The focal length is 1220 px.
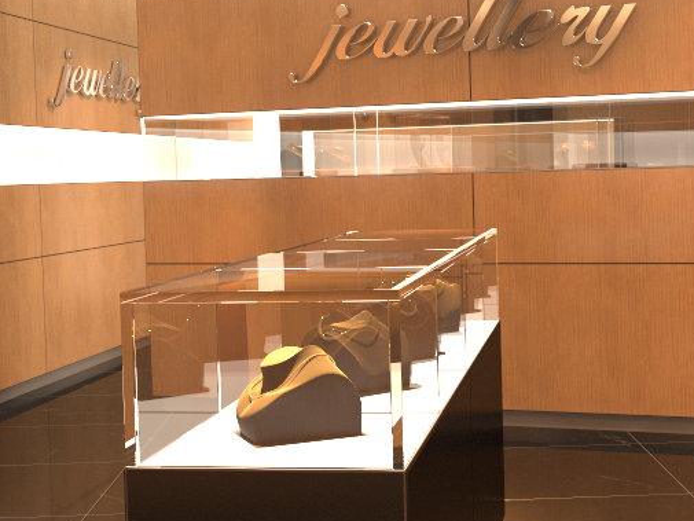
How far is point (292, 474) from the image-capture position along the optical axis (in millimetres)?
2555

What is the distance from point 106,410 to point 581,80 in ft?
12.0

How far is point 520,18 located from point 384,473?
462 cm

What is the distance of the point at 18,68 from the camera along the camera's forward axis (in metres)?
8.43

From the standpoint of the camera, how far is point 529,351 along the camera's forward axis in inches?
268

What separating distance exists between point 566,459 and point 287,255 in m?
2.93

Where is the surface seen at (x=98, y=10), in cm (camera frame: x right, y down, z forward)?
(-198, -200, 977)

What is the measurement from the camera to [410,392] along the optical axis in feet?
8.55

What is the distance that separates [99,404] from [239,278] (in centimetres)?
545

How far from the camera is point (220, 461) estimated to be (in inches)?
102

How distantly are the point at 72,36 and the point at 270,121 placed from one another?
2688 mm

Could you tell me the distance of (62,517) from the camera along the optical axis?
5.41 m

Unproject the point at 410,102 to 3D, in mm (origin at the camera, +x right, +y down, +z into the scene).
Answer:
(364, -908, 6967)

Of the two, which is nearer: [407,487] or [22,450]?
[407,487]

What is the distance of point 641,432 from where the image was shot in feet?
21.8

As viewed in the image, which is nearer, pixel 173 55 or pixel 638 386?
pixel 638 386

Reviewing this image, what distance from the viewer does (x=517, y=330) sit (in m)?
6.83

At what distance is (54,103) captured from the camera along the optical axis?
29.1 ft

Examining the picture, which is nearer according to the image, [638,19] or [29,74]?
[638,19]

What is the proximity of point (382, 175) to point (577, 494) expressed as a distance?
7.82ft

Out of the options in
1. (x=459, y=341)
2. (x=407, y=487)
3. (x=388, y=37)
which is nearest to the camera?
(x=407, y=487)

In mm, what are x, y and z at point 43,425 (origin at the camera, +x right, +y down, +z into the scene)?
(-1821, 988, 7460)

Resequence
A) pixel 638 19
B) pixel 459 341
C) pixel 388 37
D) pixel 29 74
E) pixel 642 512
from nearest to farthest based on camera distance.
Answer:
pixel 459 341, pixel 642 512, pixel 638 19, pixel 388 37, pixel 29 74
